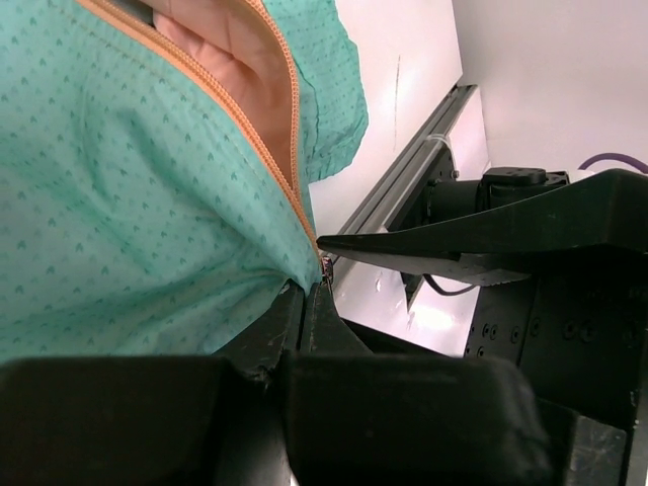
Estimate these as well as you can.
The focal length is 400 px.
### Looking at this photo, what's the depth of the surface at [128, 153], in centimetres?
Approx. 13.8 cm

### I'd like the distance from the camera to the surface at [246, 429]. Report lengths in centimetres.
Approx. 5.3 cm

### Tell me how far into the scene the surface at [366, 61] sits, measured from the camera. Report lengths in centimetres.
Approx. 35.2 cm

